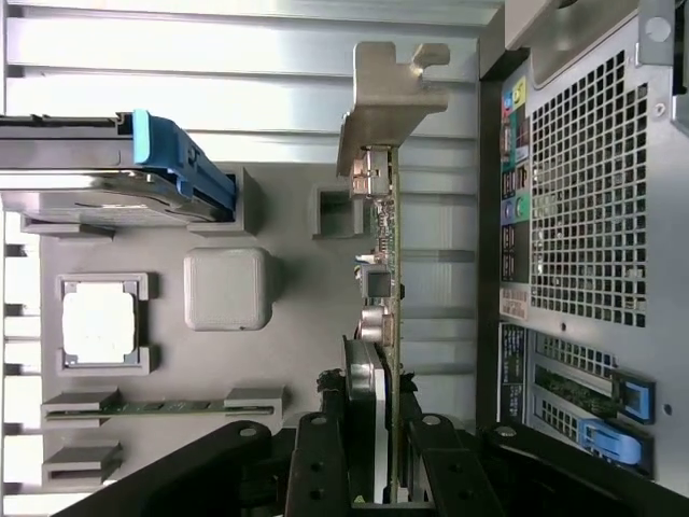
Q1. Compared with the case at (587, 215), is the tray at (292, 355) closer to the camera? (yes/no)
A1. No

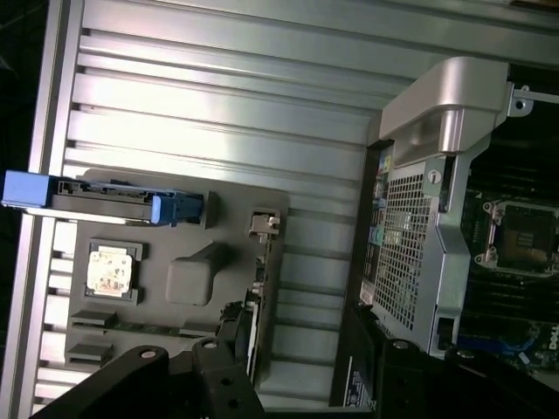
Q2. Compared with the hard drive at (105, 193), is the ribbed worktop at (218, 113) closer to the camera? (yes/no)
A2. No

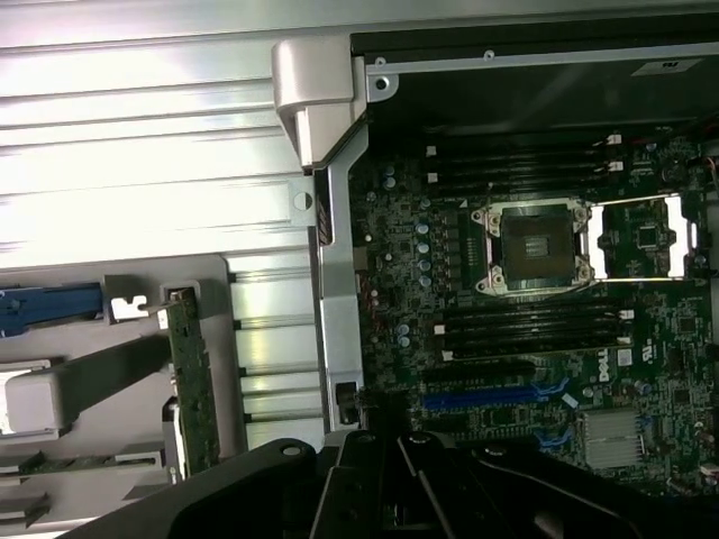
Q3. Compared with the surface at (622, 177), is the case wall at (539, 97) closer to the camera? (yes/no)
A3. Yes

